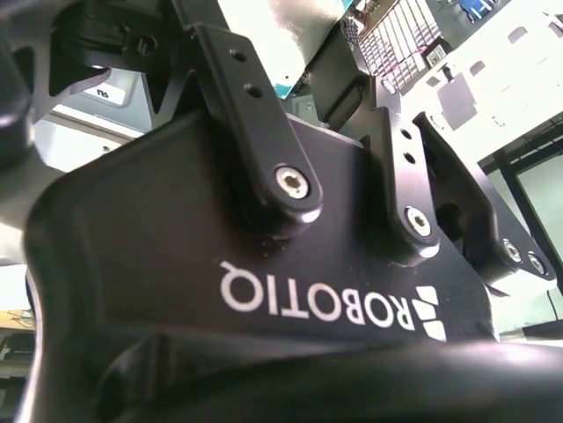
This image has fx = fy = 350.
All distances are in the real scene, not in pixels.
the spot at (x=284, y=255) / the spot at (x=527, y=198) distance:
205.4 centimetres
viewer distance to the spot at (x=527, y=198):
171.5 centimetres
farther of the spot at (x=499, y=246) and the spot at (x=284, y=255):
the spot at (x=499, y=246)
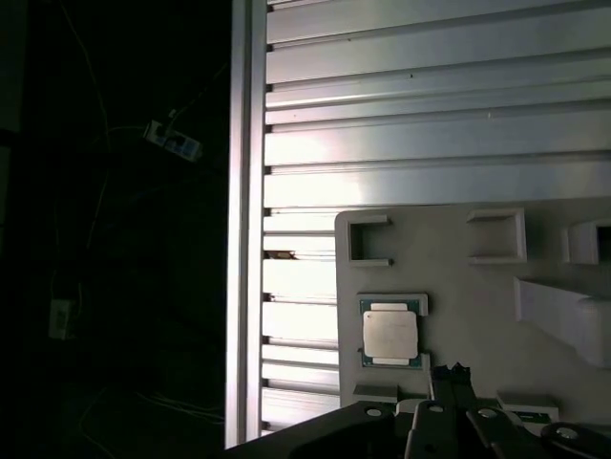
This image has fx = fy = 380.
the spot at (x=74, y=308) / the spot at (x=515, y=255) distance:
173.7 centimetres
viewer distance to the spot at (x=320, y=90):
33.9 centimetres
farther of the spot at (x=509, y=343) and the spot at (x=74, y=308):
the spot at (x=74, y=308)
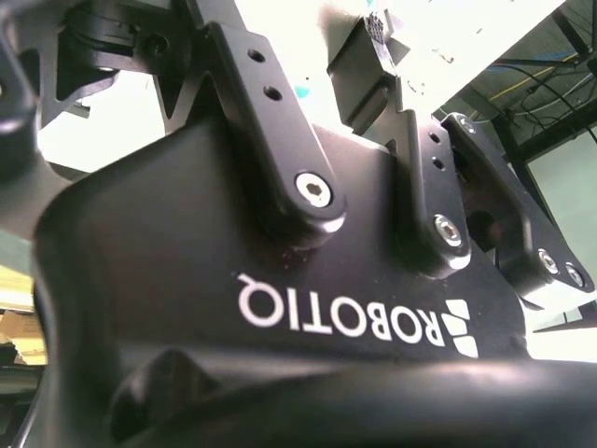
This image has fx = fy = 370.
the spot at (x=519, y=421) / the spot at (x=450, y=329) distance:
2.5 centimetres
viewer distance to the spot at (x=389, y=247):
9.0 centimetres
farther of the spot at (x=511, y=315) and the spot at (x=590, y=200):
the spot at (x=590, y=200)
